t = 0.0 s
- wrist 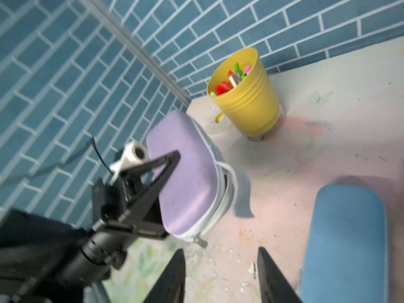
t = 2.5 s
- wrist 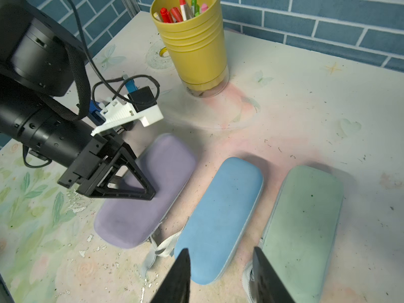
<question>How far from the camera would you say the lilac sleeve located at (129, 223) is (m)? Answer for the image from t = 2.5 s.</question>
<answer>The lilac sleeve located at (129, 223) sits about 0.245 m away.</answer>
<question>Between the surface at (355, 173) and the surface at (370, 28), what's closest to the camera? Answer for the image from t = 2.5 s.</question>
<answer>The surface at (355, 173) is the nearer one.</answer>
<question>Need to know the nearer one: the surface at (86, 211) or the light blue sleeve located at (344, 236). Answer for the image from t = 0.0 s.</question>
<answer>I'd say the light blue sleeve located at (344, 236).</answer>
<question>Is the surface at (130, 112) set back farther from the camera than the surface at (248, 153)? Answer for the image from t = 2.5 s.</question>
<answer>No.</answer>
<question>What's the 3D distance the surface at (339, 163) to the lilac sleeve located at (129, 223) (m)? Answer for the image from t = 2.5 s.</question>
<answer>0.345 m</answer>
